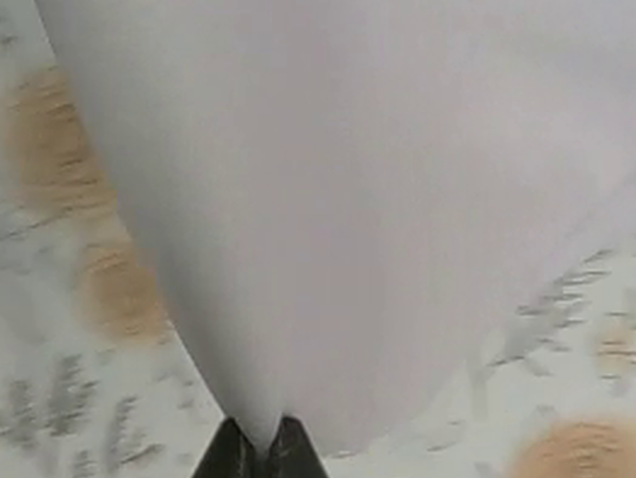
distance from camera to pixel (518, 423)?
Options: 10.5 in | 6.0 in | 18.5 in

10.5 in

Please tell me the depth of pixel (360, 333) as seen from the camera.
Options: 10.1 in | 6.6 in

10.1 in

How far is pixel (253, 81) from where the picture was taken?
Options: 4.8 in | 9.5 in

9.5 in

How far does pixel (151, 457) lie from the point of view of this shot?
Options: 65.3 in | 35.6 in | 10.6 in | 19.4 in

10.6 in

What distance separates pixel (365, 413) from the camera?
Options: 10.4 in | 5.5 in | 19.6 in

10.4 in

